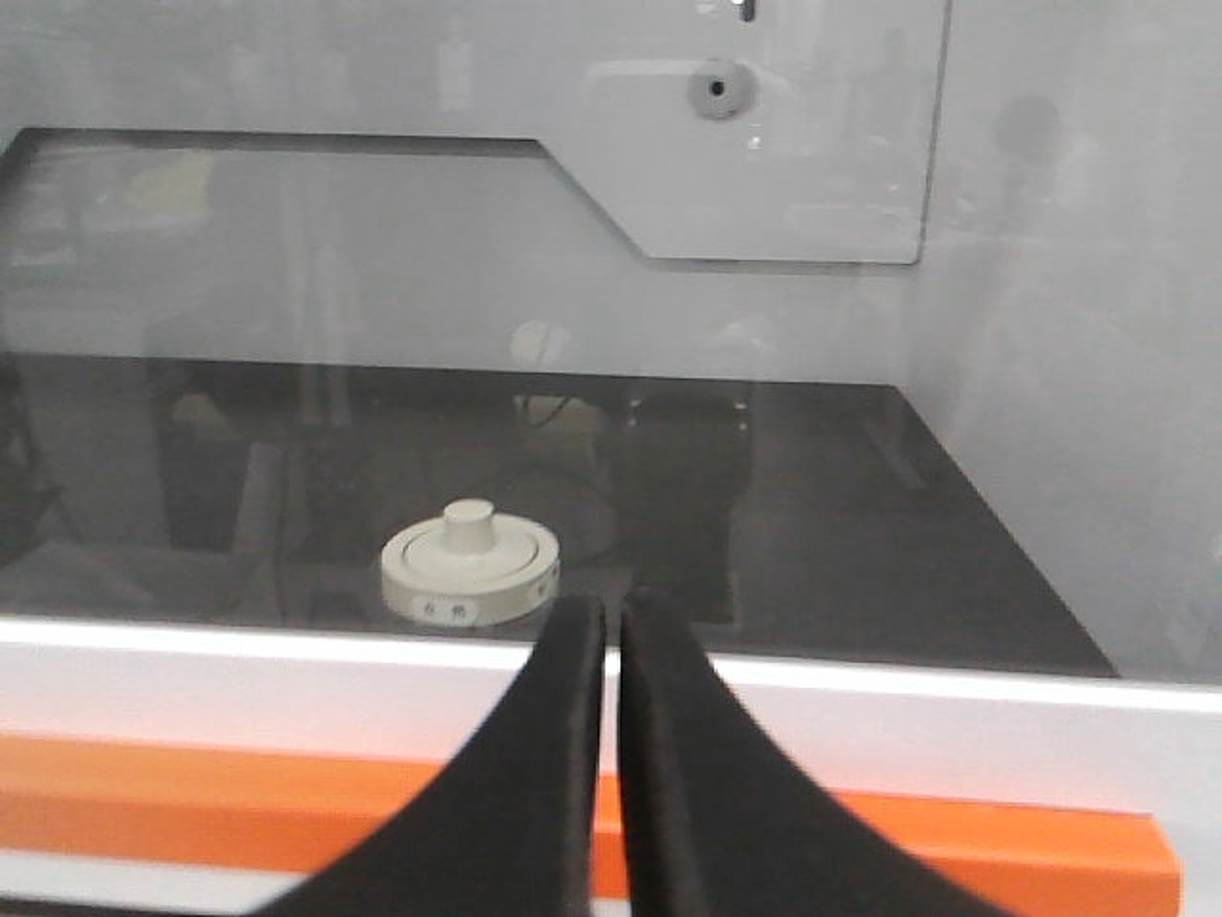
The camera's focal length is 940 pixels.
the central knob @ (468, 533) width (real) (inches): 0.9
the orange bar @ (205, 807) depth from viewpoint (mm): 269
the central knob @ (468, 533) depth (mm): 432
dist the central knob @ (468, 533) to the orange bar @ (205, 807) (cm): 18.0
